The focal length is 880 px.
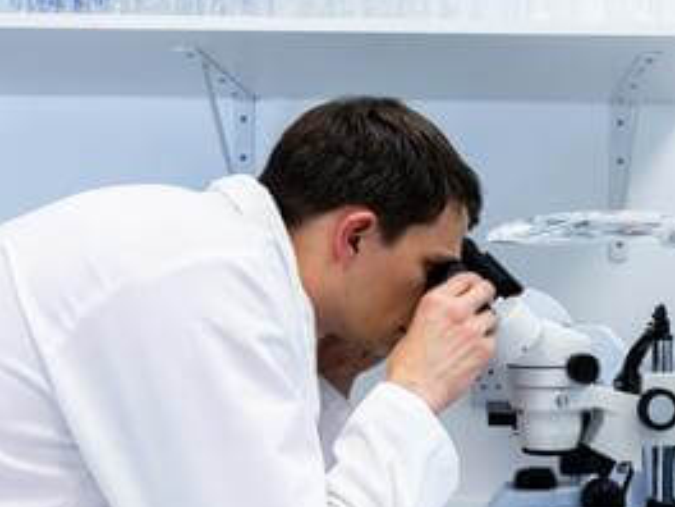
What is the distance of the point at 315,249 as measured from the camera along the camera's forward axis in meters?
1.05

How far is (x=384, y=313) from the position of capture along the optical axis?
108 cm

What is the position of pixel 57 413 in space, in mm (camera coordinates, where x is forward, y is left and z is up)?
(878, 248, -148)

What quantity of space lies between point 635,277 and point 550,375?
0.53m

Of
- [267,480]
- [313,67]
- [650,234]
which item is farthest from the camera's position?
[313,67]

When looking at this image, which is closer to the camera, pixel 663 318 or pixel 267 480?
pixel 267 480

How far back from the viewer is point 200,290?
0.83 meters

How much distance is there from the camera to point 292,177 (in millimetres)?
1062

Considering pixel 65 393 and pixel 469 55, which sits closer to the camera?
pixel 65 393

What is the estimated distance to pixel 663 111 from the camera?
1.52 metres

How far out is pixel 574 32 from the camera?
1.15 m

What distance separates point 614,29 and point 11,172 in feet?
3.63

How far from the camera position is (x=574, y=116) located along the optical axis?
5.08ft

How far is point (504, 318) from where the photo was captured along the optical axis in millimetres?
1079

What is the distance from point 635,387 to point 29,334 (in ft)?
2.26

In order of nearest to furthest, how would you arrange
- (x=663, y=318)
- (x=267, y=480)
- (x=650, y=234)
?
(x=267, y=480), (x=650, y=234), (x=663, y=318)

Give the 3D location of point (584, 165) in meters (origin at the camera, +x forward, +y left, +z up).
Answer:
(1.54, -0.44, 0.16)

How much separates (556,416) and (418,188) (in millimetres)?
334

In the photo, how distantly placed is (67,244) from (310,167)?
28cm

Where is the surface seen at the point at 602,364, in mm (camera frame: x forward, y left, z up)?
(1127, -349, -147)

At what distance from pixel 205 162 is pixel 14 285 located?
0.80 meters

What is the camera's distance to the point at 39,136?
5.64 feet

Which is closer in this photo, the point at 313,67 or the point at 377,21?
the point at 377,21
